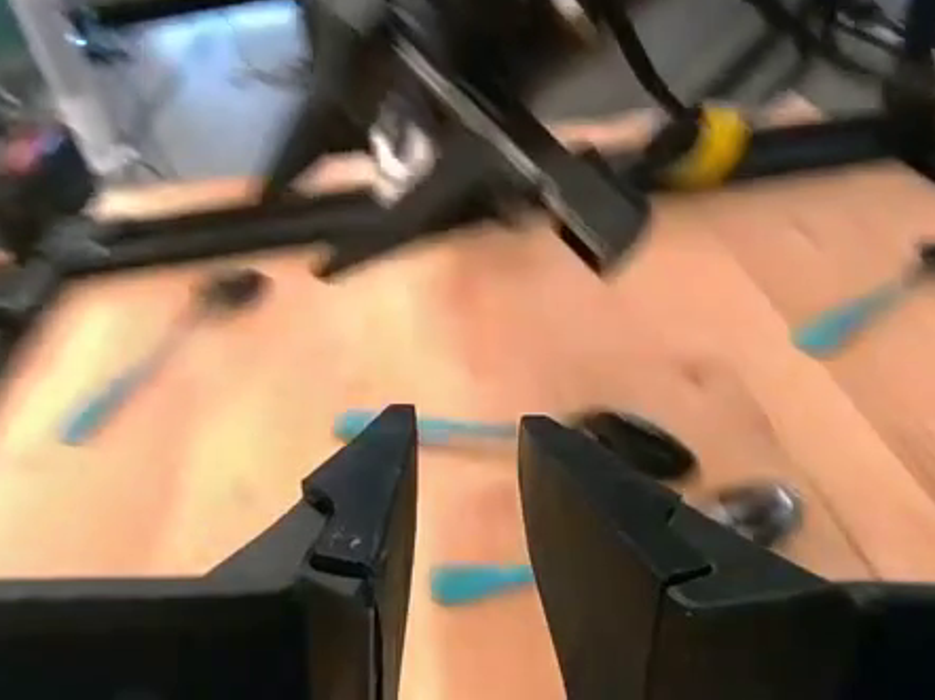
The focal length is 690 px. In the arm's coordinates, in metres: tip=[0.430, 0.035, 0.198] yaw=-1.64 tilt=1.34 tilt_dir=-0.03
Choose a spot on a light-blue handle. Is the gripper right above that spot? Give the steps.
Light-blue handle: pixel (464, 582)
Where the gripper would land: below the picture
Error right in the picture ≈ -0.021 m
Error up in the picture ≈ 0.115 m
Picture right, in the arm's axes = (cos(yaw), sin(yaw)) = (cos(-1.64), sin(-1.64)) = (-0.069, -0.998)
Picture up, in the arm's axes = (-sin(yaw), cos(yaw)) = (0.998, -0.069)
Move = error right × picture right + error up × picture up = -0.021 × (-0.069, -0.998) + 0.115 × (0.998, -0.069) = (0.116, 0.013) m
New position = tip + move = (0.430, 0.035) + (0.116, 0.013) = (0.546, 0.048) m
Distance to move = √(0.116² + 0.013²) = 0.117 m
Lined up (within 0.02 m)? 0.117 ≥ 0.02, so no
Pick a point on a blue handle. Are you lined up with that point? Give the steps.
Blue handle: pixel (821, 339)
Where the gripper would land: below the picture
Error right in the picture ≈ 0.203 m
Error up in the picture ≈ 0.257 m
Picture right, in the arm's axes = (cos(yaw), sin(yaw)) = (cos(-1.64), sin(-1.64)) = (-0.069, -0.998)
Picture up, in the arm's axes = (-sin(yaw), cos(yaw)) = (0.998, -0.069)
Move = error right × picture right + error up × picture up = 0.203 × (-0.069, -0.998) + 0.257 × (0.998, -0.069) = (0.242, -0.220) m
New position = tip + move = (0.430, 0.035) + (0.242, -0.220) = (0.672, -0.185) m
Distance to move = √(0.242² + (-0.220)²) = 0.327 m
Lined up (within 0.02 m)? 0.327 ≥ 0.02, so no
